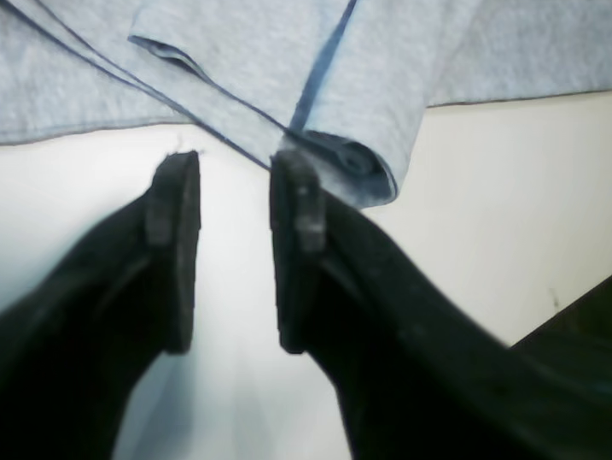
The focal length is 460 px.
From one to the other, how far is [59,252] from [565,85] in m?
0.270

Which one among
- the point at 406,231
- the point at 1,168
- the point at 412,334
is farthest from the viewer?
the point at 406,231

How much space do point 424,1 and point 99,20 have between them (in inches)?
5.75

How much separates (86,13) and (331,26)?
10.8cm

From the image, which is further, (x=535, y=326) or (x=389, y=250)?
(x=535, y=326)

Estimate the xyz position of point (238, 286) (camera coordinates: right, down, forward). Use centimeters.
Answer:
(-3.0, 2.4, 20.2)

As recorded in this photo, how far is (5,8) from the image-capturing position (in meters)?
0.166

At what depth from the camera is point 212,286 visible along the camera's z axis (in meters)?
0.197

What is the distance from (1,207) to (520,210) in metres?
0.249

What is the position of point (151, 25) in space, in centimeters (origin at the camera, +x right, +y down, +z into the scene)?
(-6.3, -8.4, 18.1)

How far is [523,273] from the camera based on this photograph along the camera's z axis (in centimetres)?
26.2

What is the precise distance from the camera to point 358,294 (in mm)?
75

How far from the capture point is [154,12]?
0.182 meters

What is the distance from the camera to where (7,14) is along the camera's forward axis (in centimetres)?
16.6

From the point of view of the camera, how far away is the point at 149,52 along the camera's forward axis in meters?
0.185

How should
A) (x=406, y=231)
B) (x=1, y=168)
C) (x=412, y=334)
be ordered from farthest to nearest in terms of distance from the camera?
1. (x=406, y=231)
2. (x=1, y=168)
3. (x=412, y=334)

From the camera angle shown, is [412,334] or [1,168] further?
[1,168]

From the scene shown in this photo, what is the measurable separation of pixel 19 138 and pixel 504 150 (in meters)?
0.233

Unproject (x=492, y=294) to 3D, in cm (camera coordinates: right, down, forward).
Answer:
(9.4, 3.3, 25.4)

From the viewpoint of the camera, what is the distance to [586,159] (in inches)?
11.01

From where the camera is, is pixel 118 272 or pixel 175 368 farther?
pixel 175 368

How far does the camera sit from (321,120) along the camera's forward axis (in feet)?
0.613

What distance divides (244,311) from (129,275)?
131mm
